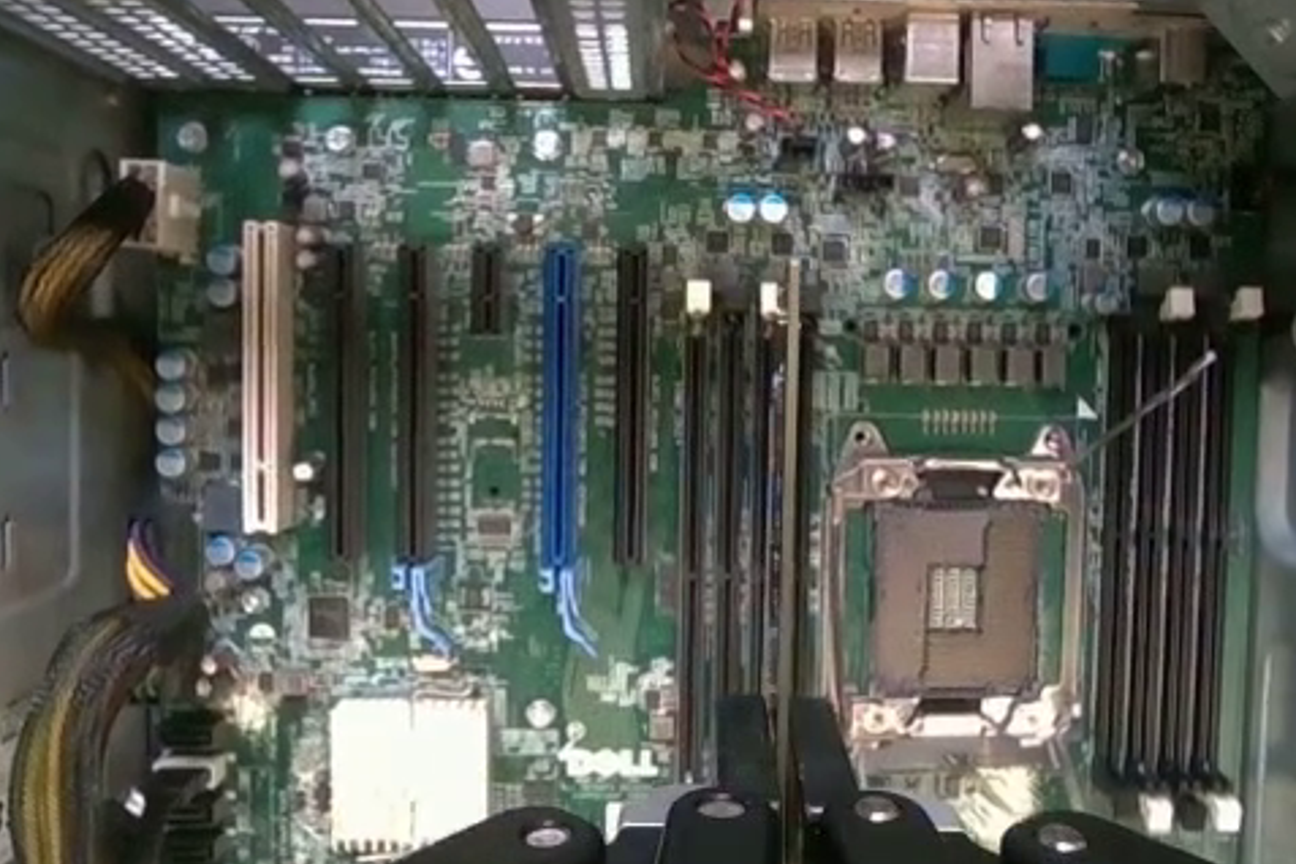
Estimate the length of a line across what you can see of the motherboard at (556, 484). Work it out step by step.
True size ≈ 31.6 cm
Opposite edges: (168, 510), (1247, 438)
Size in pixels = √((1247 - 168)² + (510 - 438)²) = 1081 px
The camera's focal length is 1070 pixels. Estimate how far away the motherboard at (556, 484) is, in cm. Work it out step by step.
Distance = focal length × true size / size in pixels = 1070 × 31.6 / 1081 = 31.3 cm
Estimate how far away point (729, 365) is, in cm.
30.7
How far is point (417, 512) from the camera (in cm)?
30.0
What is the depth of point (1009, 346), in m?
0.313
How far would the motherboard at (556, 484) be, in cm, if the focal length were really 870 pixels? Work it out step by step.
Distance = focal length × true size / size in pixels = 870 × 31.6 / 1081 = 25.4 cm
